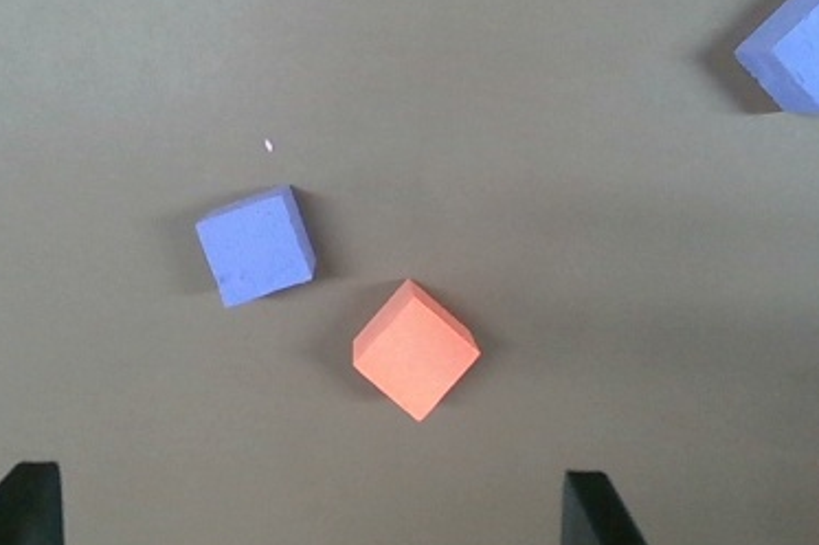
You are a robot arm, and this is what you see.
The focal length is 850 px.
how far from the orange cube at (x=416, y=348) are the gripper tips right now approximately 40.8 centimetres
